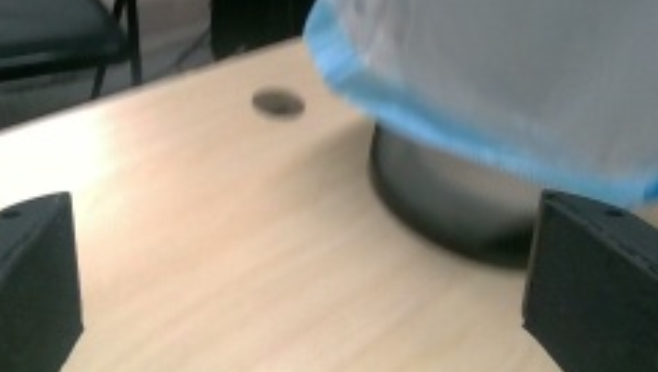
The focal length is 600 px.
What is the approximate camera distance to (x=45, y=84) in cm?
170.7

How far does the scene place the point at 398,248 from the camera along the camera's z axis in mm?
438

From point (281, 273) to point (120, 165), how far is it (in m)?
0.158

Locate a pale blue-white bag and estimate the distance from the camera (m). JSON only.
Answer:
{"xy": [603, 9], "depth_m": 0.303}

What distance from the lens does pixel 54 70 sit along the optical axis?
3.493 feet

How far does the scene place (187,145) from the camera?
48.3cm

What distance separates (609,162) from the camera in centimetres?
33.2

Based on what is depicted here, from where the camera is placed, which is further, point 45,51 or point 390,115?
point 45,51

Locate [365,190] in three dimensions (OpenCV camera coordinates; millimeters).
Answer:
(26, 3, 481)

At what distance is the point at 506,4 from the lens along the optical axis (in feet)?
1.048

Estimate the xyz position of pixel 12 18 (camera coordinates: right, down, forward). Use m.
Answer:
(-0.611, -0.326, 1.092)

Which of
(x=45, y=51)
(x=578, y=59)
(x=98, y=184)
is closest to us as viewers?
(x=578, y=59)

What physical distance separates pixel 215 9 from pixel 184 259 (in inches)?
54.38

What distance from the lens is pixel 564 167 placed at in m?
0.342

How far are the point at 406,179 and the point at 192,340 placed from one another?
0.636 ft

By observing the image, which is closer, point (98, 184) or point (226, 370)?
point (226, 370)

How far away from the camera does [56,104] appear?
5.416ft

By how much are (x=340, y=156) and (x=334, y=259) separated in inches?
4.78
